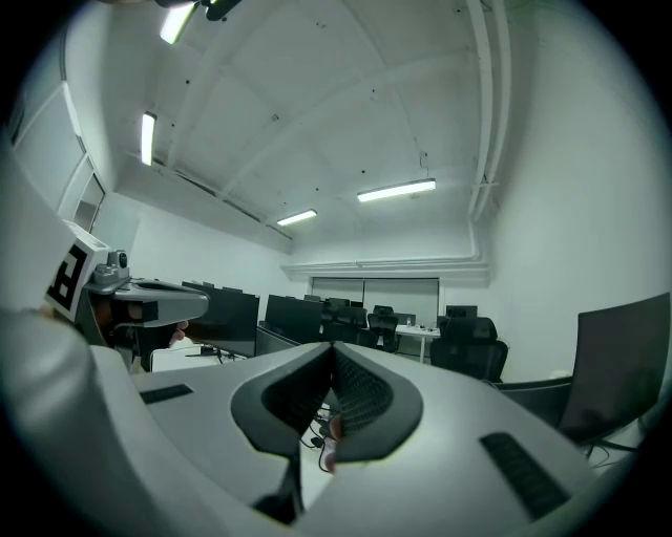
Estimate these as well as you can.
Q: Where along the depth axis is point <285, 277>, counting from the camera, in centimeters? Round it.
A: Close to 510 cm.
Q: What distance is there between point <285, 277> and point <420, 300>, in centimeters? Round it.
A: Approximately 404 cm.
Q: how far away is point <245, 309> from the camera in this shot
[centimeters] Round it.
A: Somewhere near 80 cm.
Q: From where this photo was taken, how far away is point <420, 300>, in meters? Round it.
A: Roughly 3.22 m.
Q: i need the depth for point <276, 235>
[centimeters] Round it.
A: About 502 cm.
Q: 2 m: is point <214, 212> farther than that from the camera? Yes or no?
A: Yes.
